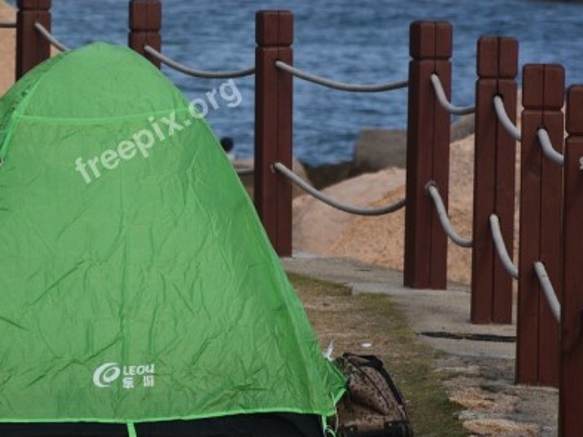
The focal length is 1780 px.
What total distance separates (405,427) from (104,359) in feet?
3.52

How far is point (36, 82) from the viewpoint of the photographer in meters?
6.03

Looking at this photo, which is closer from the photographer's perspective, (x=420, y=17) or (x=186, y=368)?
(x=186, y=368)

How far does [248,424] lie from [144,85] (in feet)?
3.99

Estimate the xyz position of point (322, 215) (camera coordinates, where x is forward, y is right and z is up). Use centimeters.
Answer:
(1256, 22, 2)

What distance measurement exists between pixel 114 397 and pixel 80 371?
14 centimetres

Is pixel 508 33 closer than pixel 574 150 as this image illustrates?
No

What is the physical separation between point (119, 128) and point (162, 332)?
0.72 meters

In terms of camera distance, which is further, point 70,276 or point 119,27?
point 119,27

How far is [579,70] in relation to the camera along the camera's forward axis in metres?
33.4

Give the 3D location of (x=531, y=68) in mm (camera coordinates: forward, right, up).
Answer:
(6467, 868, 542)

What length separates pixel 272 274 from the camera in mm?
6003

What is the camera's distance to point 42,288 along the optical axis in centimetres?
574

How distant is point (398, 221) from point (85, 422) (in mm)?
5437

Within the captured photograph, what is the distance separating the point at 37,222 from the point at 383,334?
2158 mm

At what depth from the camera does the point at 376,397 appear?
6079 millimetres

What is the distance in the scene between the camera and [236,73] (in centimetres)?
975

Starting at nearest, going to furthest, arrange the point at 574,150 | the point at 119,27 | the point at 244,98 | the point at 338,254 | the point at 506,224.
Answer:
the point at 574,150 → the point at 506,224 → the point at 338,254 → the point at 244,98 → the point at 119,27

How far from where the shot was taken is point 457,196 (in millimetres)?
10308

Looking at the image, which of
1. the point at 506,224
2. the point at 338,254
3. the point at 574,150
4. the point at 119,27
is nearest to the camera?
the point at 574,150

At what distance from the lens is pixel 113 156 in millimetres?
5888

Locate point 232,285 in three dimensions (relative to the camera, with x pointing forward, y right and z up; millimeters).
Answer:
(5911, -197, -222)

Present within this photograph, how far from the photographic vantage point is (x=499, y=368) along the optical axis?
6.92 meters
